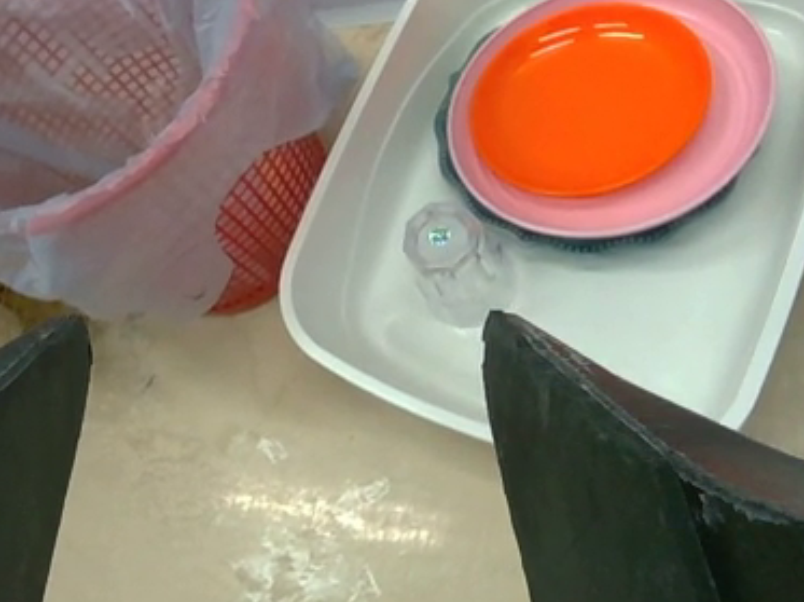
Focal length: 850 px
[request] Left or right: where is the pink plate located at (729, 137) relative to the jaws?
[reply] Right.
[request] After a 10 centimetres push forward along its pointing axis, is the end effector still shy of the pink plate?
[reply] Yes.
